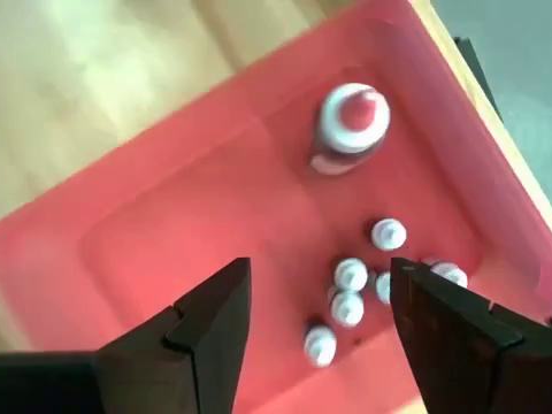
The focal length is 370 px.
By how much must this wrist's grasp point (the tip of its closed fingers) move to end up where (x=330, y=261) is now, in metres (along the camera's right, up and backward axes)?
(0.023, -0.018, -0.144)

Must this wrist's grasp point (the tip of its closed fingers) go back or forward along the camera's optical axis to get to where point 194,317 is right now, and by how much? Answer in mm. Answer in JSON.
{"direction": "back", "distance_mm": 39}

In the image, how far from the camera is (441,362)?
0.249 feet

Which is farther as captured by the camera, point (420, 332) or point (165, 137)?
point (165, 137)

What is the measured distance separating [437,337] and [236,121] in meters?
0.20

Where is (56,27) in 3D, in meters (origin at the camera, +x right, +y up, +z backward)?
(-0.149, 0.122, -0.256)

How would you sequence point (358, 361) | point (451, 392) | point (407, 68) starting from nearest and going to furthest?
point (451, 392), point (407, 68), point (358, 361)

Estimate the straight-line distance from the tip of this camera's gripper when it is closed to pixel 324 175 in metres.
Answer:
0.15

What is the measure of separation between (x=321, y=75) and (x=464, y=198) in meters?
0.13

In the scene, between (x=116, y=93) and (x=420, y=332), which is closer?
(x=420, y=332)

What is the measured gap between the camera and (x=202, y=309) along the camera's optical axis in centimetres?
7.3

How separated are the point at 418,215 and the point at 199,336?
0.22 metres

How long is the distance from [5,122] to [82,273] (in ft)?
0.38

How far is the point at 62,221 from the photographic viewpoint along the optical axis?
0.25 metres

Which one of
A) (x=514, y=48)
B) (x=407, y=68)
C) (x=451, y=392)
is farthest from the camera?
(x=514, y=48)

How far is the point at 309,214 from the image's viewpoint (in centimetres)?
25.3

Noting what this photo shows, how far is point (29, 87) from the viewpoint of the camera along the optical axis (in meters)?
0.26

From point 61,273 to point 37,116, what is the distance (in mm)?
107

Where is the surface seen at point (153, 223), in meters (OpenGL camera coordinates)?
(-0.082, -0.011, -0.254)

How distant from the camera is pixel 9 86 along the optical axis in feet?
0.84

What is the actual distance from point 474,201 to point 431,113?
0.07 meters

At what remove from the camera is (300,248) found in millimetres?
254

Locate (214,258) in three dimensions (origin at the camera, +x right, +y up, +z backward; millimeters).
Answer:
(-41, -35, -253)

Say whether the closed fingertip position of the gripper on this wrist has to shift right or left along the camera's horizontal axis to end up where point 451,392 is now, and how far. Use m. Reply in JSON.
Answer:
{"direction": "right", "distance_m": 0.021}

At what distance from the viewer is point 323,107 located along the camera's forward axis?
157 mm

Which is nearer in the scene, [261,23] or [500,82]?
[261,23]

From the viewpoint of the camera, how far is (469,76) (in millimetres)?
237
